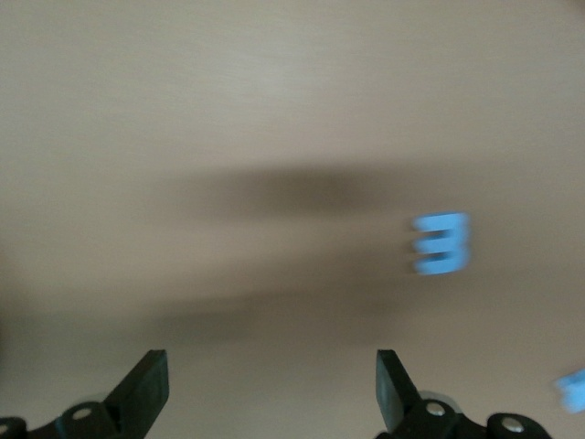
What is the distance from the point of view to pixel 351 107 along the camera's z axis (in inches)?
7.67

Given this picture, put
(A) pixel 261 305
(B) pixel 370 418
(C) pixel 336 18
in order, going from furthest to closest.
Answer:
(B) pixel 370 418
(A) pixel 261 305
(C) pixel 336 18

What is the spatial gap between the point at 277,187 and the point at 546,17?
0.168 meters

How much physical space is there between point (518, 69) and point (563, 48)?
0.080 ft

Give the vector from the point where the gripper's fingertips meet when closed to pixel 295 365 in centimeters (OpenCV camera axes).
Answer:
(1.1, 3.1, 6.9)

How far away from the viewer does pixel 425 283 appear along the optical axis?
22.1 cm

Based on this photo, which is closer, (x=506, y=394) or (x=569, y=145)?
(x=569, y=145)

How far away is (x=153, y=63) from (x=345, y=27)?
10.4 cm

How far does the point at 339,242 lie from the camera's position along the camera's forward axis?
0.701 ft

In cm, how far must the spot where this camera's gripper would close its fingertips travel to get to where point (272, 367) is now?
7.7

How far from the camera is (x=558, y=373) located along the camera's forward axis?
239 millimetres

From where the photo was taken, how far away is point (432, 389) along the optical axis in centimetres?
24.0

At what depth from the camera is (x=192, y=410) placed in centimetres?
24.1

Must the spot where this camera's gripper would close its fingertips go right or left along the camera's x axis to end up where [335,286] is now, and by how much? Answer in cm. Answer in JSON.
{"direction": "right", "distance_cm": 3.5}

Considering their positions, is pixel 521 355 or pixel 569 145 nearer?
pixel 569 145

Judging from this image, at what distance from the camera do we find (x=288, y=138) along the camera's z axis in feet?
0.651

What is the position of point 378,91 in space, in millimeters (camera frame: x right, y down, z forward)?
(46, -72, 193)

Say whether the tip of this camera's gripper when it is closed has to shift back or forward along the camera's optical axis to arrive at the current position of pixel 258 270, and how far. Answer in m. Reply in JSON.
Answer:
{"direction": "forward", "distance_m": 0.053}

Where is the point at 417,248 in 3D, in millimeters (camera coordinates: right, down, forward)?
(74, 15, 215)

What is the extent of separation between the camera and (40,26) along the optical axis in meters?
0.183

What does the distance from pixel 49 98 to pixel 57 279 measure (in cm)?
10.7

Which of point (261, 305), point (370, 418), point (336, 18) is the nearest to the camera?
point (336, 18)

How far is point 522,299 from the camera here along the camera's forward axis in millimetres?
225

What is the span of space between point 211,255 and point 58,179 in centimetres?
9.7

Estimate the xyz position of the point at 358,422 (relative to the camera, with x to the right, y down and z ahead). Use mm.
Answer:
(44, 139, 246)

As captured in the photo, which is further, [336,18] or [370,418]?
[370,418]

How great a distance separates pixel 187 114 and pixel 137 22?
2.04 inches
